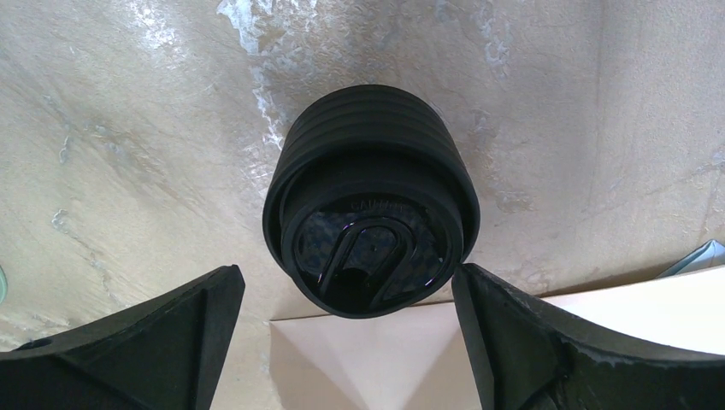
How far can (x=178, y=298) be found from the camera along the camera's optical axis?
10.1 centimetres

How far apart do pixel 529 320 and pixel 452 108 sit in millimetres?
115

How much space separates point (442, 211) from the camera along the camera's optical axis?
129 mm

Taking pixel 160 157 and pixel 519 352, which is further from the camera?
pixel 160 157

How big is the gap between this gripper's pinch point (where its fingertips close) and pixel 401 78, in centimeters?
8.8

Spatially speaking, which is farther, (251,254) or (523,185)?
(251,254)

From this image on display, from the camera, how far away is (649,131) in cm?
18.7

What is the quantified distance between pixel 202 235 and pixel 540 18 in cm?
20.5

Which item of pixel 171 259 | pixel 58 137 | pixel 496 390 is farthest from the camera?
pixel 171 259

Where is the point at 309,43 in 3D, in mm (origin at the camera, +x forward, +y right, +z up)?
(155, -25, 70)

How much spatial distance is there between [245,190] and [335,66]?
0.082 metres

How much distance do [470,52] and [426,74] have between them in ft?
0.069

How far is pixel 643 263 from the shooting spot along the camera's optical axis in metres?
0.242

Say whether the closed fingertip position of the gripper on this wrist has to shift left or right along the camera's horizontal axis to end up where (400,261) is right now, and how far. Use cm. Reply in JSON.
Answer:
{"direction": "right", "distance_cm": 2.0}

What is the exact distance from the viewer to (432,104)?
6.82 inches

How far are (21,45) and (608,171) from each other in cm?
28.4

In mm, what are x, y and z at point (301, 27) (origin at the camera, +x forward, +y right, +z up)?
(151, -28, 75)

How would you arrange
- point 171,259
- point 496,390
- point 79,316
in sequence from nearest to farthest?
point 496,390 → point 171,259 → point 79,316

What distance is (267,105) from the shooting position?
0.559 ft

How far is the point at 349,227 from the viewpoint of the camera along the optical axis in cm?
13.2

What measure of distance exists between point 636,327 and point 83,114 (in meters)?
0.357

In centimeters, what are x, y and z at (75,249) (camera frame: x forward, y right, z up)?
(21.7, -17.4, -2.5)

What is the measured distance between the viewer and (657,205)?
215 millimetres

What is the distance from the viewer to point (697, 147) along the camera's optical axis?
194 mm

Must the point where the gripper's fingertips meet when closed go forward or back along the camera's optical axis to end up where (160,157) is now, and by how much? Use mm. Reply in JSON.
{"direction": "forward", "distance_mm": 36}

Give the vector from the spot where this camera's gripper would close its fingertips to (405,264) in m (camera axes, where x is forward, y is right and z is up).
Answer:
(-0.004, 0.022, 0.003)
